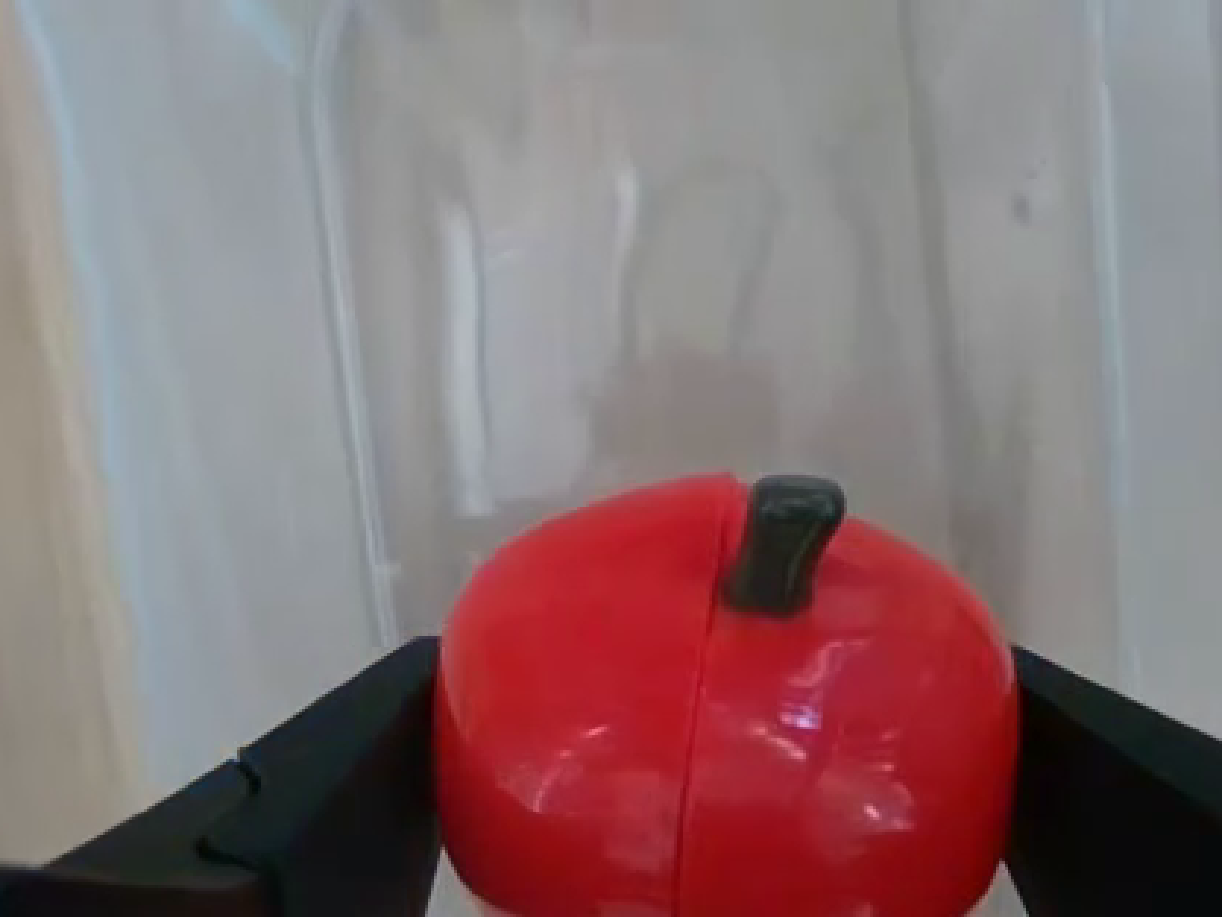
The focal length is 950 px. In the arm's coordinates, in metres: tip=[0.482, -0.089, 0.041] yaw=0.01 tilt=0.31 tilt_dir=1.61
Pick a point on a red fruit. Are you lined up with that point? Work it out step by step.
Red fruit: at (731, 713)
Where the gripper would land: (731, 692)
Gap right in the picture ≈ -0.003 m
Gap up in the picture ≈ 0.004 m
Picture right, in the arm's axes = (cos(yaw), sin(yaw)) = (cos(0.01), sin(0.01)) = (1.000, 0.010)
Picture up, in the arm's axes = (-sin(yaw), cos(yaw)) = (-0.010, 1.000)
Move = gap right × picture right + gap up × picture up = -0.003 × (1.000, 0.010) + 0.004 × (-0.010, 1.000) = (-0.003, 0.004) m
Target = tip + move = (0.482, -0.089) + (-0.003, 0.004) = (0.479, -0.085) m
Distance to move = √((-0.003)² + 0.004²) = 0.005 m
Lined up (within 0.02 m)? 0.005 < 0.02, so yes
